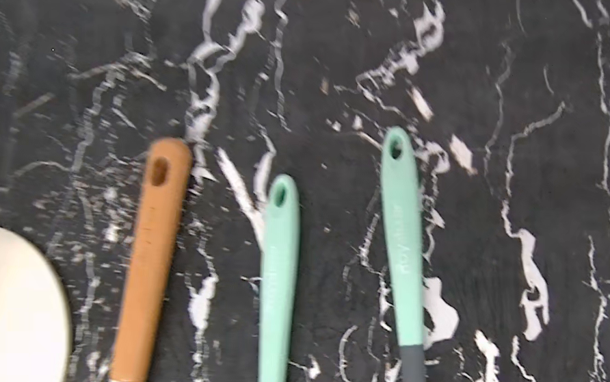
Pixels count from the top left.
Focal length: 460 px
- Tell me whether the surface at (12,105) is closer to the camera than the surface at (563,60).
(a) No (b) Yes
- a
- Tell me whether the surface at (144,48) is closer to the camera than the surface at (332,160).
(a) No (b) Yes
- a
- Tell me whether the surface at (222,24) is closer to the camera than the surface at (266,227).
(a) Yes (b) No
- b
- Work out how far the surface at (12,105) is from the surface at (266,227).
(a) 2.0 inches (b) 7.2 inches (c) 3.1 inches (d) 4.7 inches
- b
